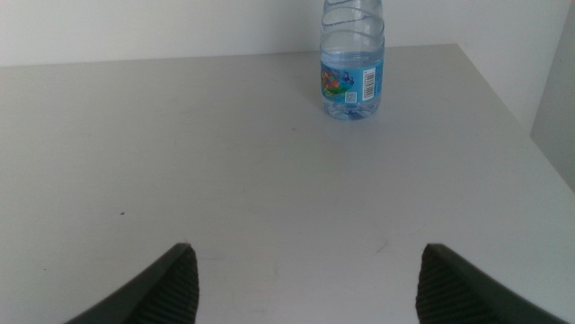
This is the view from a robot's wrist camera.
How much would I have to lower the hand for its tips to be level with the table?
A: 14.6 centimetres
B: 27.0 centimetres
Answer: A: 14.6 centimetres
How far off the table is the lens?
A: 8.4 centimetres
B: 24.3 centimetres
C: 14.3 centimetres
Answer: B: 24.3 centimetres
